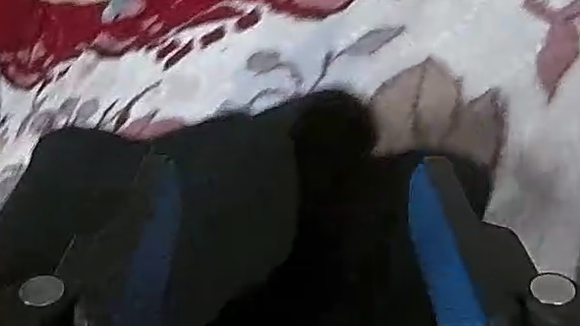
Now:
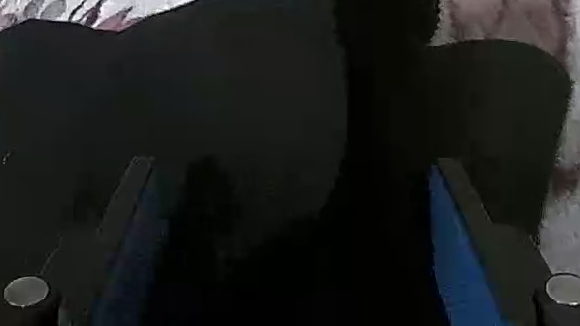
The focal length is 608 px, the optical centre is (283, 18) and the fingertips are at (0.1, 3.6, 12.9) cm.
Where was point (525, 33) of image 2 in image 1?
[469, 140]
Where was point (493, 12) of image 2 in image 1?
[447, 121]
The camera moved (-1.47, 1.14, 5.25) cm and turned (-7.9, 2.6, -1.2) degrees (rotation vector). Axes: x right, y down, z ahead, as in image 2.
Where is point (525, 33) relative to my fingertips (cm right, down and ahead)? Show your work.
Match in image 1: (469, 140)
Lens distortion: large, but it has little effect on this depth
Without the rotation = (469, 140) rotated by (7.9, -2.6, 1.2) degrees = (434, 57)
Parallax in x = 434 - 525 = -91 px
Pixels from centre = 434 - 283 = 151 px
Depth = (focal length · move right - pixels from centre · move ahead) / parallax = (608 · (-1.47) - 151 · 5.25) / (-91) = (-893.76 - 792.75) / (-91) = -1686.51 / (-91) = 18.5 cm
Right of the camera ≈ 7.8 cm
Down from the camera ≈ 0.5 cm
Offset = (right, down, depth) - fingertips = (7.8, 0.5, 18.5) - (0.1, 3.6, 12.9) = (7.7, -3.1, 5.6) cm
Would closing now pinch that exact spot? no
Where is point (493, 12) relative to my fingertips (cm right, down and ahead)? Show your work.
Match in image 1: (447, 121)
Lens distortion: small
Without the rotation = (447, 121) rotated by (7.9, -2.6, 1.2) degrees = (414, 39)
Parallax in x = 414 - 493 = -79 px
Pixels from centre = 414 - 283 = 131 px
Depth = (focal length · move right - pixels from centre · move ahead) / parallax = (608 · (-1.47) - 131 · 5.25) / (-79) = (-893.76 - 687.75) / (-79) = -1581.51 / (-79) = 20.0 cm
Right of the camera ≈ 7.2 cm
Down from the camera ≈ -0.2 cm
Offset = (right, down, depth) - fingertips = (7.2, -0.2, 20.0) - (0.1, 3.6, 12.9) = (7.1, -3.8, 7.1) cm
Would closing now pinch that exact spot? no
